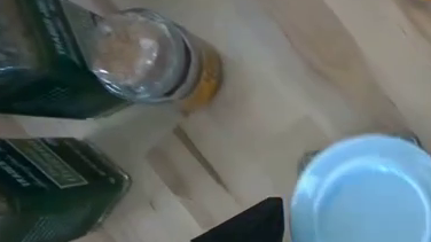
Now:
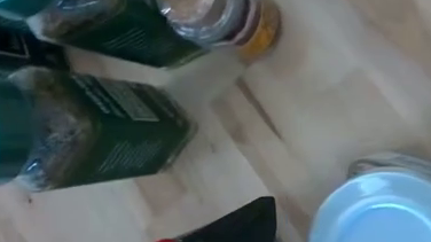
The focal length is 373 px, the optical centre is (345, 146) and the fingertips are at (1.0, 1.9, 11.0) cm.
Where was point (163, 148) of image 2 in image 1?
[93, 209]
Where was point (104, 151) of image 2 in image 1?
[25, 229]
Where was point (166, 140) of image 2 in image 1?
[97, 200]
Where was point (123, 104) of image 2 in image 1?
[45, 171]
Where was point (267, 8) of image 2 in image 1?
[209, 59]
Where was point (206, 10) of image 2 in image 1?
[146, 71]
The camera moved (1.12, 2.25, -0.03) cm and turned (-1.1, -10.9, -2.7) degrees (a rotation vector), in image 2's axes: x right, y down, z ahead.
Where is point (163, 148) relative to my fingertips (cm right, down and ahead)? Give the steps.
Same point in image 1: (93, 209)
Lens distortion: small
Without the rotation = (93, 209) rotated by (1.1, 10.9, 2.7) degrees = (184, 187)
Disparity in y = 187 − 148 = 39 px
Pixels from centre = 187 − 146 = 41 px
Depth = (focal length × move down − pixels from centre × move ahead) ÷ disparity = (373 × 2.25 − 41 × (-0.03)) ÷ 39 = (839.25 − (-1.23)) ÷ 39 = 840.48 ÷ 39 = 21.6 cm
Right of the camera = (x − centre x) × depth ÷ focal length = (163 − 345) × 21.6 ÷ 373 = -10.5 cm
Down from the camera = (y − centre y) × depth ÷ focal length = (148 − 146) × 21.6 ÷ 373 = 0.1 cm
Offset = (right, down, depth) − fingertips = (-10.5, 0.1, 21.6) − (1.0, 1.9, 11.0) = (-11.5, -1.8, 10.6) cm
Between the fingers? no
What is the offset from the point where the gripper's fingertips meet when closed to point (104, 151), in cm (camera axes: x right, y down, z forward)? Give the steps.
Same point in image 1: (25, 229)
Lens distortion: small
Without the rotation = (25, 229) rotated by (1.1, 10.9, 2.7) degrees = (130, 200)
Disparity in y = 200 − 151 = 49 px
Pixels from centre = 200 − 146 = 54 px
Depth = (focal length × move down − pixels from centre × move ahead) ÷ disparity = (373 × 2.25 − 54 × (-0.03)) ÷ 49 = (839.25 − (-1.62)) ÷ 49 = 840.87 ÷ 49 = 17.2 cm
Right of the camera = (x − centre x) × depth ÷ focal length = (104 − 345) × 17.2 ÷ 373 = -11.1 cm
Down from the camera = (y − centre y) × depth ÷ focal length = (151 − 146) × 17.2 ÷ 373 = 0.2 cm
Offset = (right, down, depth) − fingertips = (-11.1, 0.2, 17.2) − (1.0, 1.9, 11.0) = (-12.1, -1.7, 6.2) cm
Between the fingers? no
